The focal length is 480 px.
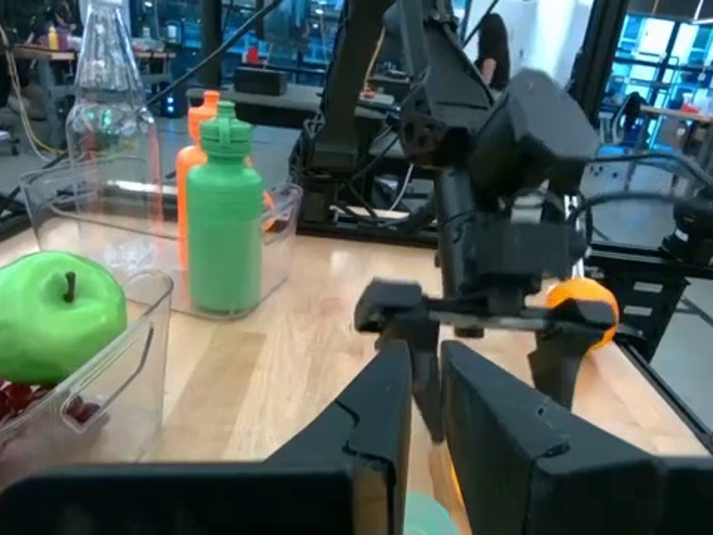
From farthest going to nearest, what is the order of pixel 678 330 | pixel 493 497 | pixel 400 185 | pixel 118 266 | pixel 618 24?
pixel 678 330, pixel 400 185, pixel 618 24, pixel 118 266, pixel 493 497

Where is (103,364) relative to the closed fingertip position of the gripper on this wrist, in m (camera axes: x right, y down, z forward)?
(-0.145, 0.030, 0.142)

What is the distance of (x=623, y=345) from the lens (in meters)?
0.532

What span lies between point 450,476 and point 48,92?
16.152 ft

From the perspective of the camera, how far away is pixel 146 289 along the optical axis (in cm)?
33.3

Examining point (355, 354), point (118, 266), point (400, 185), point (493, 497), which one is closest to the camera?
point (493, 497)

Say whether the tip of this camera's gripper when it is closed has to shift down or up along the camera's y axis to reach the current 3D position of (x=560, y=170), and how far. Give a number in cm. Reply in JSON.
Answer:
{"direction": "up", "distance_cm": 7.8}

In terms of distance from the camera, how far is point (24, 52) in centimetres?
402.0

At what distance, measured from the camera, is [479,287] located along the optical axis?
0.996 feet

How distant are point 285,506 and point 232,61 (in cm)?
133.8

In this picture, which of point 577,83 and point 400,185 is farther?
point 400,185

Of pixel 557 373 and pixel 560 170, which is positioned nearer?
pixel 560 170

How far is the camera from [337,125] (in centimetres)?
65.8

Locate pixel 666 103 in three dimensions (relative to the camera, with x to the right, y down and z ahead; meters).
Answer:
(3.454, -1.830, 5.177)

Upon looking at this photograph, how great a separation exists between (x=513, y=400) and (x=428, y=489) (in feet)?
0.917

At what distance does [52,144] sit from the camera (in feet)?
13.901

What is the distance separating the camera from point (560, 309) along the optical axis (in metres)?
0.332

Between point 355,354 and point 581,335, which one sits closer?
point 581,335

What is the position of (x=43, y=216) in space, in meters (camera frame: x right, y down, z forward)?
(-0.321, -0.053, 0.508)

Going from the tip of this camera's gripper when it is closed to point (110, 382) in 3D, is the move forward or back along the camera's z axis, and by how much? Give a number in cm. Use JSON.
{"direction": "forward", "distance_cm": 15.5}

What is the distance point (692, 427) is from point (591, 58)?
49.6 cm

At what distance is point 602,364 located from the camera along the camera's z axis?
48.9 cm

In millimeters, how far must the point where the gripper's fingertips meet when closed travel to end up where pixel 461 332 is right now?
241

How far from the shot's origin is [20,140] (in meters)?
4.372

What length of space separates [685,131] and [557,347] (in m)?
6.001

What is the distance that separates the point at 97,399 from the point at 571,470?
0.262 m

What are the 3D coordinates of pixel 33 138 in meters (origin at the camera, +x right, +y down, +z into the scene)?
(-2.626, -1.046, 4.020)
